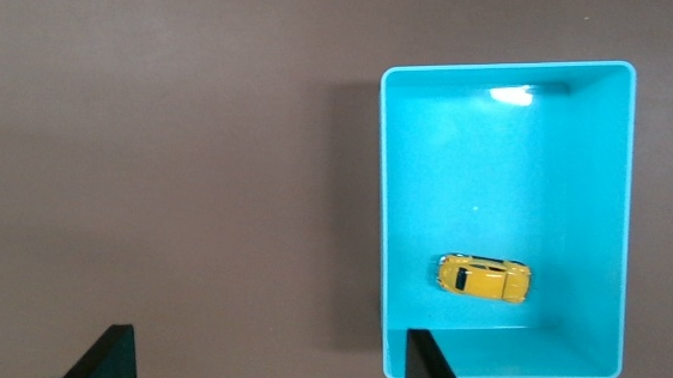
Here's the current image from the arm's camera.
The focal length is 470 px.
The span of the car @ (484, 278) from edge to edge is 4.5 centimetres.
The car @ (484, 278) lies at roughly 52.2 centimetres from the camera.
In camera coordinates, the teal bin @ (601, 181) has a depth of 45.0 centimetres.
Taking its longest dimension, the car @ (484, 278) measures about 10.2 centimetres.
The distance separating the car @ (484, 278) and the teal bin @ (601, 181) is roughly 15.9 centimetres.
